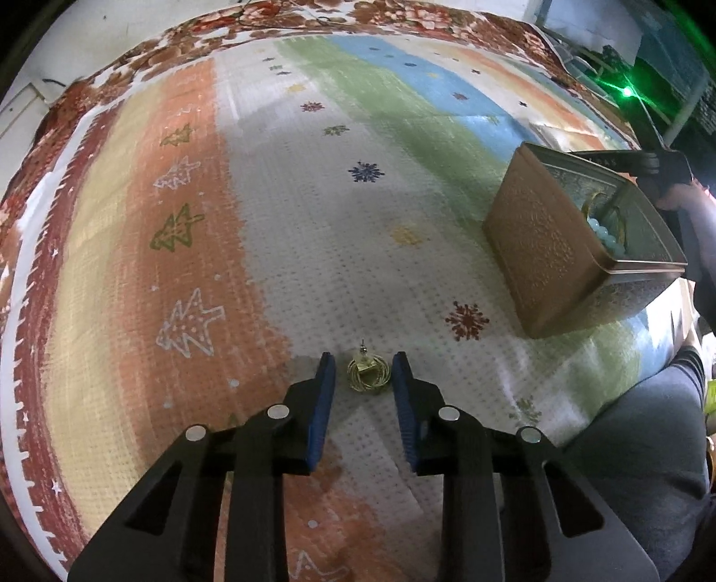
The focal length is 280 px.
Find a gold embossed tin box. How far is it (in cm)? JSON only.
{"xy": [565, 284], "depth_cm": 10.3}
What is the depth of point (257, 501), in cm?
4.4
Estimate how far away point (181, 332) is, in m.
0.116
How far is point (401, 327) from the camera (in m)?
0.130
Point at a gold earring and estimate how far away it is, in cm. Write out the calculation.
Position in the image: (369, 372)
Edge pixels: (359, 392), (377, 355)
Apparent size = sqrt((377 - 359)^2 + (392 - 355)^2) = 41 px
Physical size ≈ 1.8 cm
Distance from the camera = focal length * physical size / apparent size = 280 * 1.8 / 41 = 12.3 cm
